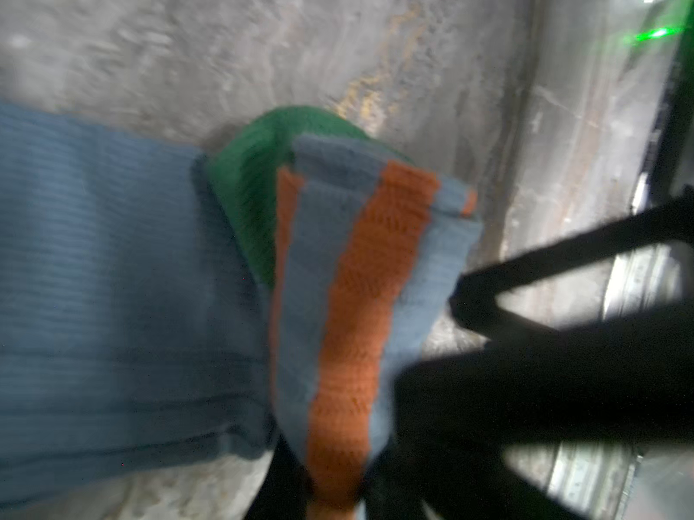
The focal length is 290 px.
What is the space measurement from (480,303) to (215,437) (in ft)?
0.29

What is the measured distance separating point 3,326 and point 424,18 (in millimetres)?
130

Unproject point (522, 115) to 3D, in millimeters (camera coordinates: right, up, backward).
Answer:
(69, 53, -115)

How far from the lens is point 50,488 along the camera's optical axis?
0.07 meters

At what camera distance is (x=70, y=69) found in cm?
5.7

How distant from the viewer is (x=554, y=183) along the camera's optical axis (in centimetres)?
13.3

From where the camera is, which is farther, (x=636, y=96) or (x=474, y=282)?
(x=636, y=96)

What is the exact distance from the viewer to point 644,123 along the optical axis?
0.15 meters

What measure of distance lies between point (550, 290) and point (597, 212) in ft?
0.15

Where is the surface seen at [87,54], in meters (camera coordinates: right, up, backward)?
(-0.054, 0.040, -0.057)

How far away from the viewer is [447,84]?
0.10 m

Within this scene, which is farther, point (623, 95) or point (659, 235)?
point (623, 95)

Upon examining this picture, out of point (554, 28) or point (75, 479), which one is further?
point (554, 28)

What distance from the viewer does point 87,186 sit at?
62 millimetres

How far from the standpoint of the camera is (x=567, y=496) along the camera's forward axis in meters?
0.21

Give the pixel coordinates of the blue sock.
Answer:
(64, 293)

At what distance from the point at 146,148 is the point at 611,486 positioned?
345 millimetres

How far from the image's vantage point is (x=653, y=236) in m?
0.08
